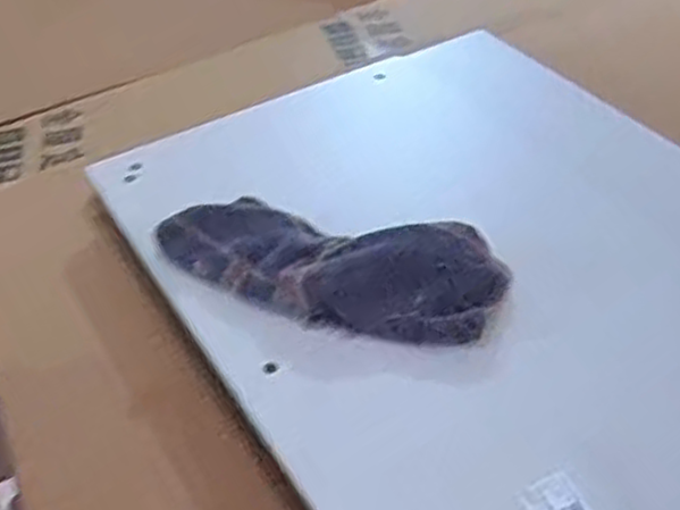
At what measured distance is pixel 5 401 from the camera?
76.6 centimetres

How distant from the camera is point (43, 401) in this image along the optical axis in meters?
0.76

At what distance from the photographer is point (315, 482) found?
0.61m

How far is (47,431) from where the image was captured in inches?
29.27

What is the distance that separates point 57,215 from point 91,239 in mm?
83

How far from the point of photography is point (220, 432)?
0.72 meters

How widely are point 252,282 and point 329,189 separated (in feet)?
0.96

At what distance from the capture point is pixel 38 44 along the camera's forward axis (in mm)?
1491

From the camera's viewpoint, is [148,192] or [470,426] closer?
[470,426]

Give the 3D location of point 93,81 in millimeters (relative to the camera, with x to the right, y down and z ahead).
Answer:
(-449, -319, 1541)

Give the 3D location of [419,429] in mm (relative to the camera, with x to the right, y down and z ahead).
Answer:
(60, 130, 628)

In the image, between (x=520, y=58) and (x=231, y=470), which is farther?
(x=520, y=58)

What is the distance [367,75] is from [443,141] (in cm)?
12.4

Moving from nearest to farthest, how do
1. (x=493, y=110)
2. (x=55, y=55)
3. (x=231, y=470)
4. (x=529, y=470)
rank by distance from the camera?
(x=529, y=470)
(x=231, y=470)
(x=493, y=110)
(x=55, y=55)

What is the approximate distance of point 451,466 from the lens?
1.994 ft

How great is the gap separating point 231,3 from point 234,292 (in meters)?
0.95

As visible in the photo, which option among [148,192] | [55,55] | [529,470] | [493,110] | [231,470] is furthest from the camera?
[55,55]

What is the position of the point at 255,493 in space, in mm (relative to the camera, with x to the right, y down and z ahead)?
(-65, 187, 679)

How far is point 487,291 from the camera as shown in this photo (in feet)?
2.31

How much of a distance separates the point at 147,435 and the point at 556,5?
1.16 metres

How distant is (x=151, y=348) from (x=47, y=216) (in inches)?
10.27

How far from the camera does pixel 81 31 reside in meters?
1.50

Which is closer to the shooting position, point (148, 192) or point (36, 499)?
point (36, 499)
